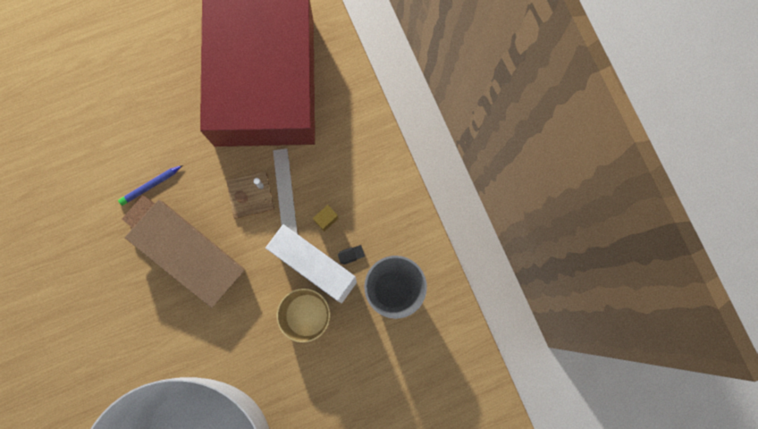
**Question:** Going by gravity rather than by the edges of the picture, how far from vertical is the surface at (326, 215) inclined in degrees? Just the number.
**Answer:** 89

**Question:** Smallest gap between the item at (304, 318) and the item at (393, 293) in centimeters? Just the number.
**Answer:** 6

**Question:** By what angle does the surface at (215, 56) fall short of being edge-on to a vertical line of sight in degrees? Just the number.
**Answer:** 90

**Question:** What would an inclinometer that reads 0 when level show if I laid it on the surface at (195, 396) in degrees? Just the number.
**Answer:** 0

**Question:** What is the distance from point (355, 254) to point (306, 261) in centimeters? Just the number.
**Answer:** 15

